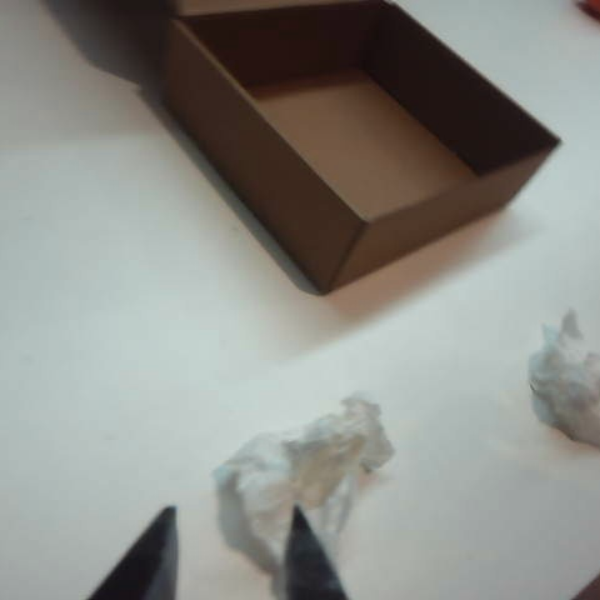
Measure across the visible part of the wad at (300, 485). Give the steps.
True size ≈ 8.3 cm
Edges: (229, 545), (381, 419)
Size in pixels = √((381 - 229)² + (545 - 419)²) = 197 px
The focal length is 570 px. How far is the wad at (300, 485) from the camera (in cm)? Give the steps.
Depth = focal length × true size / size in pixels = 570 × 8.3 / 197 = 24.0 cm
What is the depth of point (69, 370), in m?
0.257
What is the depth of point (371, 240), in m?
0.307
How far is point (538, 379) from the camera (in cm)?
33.4
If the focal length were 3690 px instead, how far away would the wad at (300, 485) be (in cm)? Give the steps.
Depth = focal length × true size / size in pixels = 3690 × 8.3 / 197 = 155.5 cm
